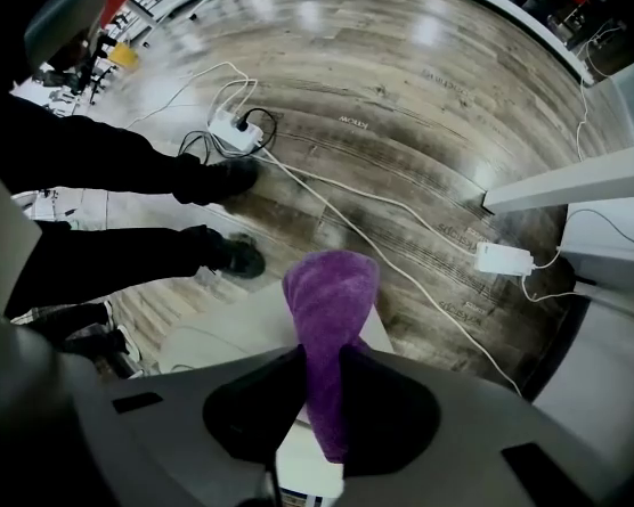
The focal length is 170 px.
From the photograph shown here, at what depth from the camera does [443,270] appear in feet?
1.38

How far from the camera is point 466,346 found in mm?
413

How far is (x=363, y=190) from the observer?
1.464 feet

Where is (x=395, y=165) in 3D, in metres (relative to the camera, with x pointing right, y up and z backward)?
(0.212, 0.244, -0.424)

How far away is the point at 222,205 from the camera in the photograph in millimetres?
534

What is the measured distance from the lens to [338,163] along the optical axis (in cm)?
45.2

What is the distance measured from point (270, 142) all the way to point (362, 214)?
0.36 meters

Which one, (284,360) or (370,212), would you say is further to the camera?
(370,212)

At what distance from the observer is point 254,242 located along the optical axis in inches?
20.44

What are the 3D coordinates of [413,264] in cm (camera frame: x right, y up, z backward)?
(26.5, -3.0, -43.6)

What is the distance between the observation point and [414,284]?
438 mm

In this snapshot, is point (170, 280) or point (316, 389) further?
point (170, 280)

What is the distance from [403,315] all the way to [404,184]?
37.2 centimetres

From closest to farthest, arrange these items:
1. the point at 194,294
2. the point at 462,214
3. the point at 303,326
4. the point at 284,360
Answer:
the point at 284,360 < the point at 303,326 < the point at 462,214 < the point at 194,294

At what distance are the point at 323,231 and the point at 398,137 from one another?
1.152ft

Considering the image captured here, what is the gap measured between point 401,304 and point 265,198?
1.670ft

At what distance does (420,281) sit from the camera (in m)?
0.43

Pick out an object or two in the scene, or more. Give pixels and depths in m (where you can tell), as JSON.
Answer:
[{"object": "purple cloth", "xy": [332, 294], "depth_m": 0.103}, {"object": "white adapter", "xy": [505, 258]}, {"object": "white power strip", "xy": [234, 132], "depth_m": 0.474}]
